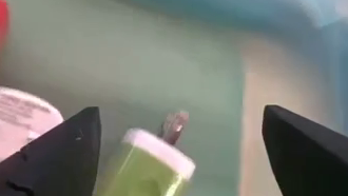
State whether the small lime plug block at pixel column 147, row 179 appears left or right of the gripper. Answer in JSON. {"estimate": "left"}
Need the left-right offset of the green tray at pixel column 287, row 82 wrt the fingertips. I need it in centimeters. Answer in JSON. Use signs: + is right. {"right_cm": 6.4}
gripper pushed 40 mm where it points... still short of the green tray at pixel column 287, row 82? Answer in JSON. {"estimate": true}
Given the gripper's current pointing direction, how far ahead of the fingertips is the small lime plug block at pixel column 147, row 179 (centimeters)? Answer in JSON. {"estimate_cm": 0.5}
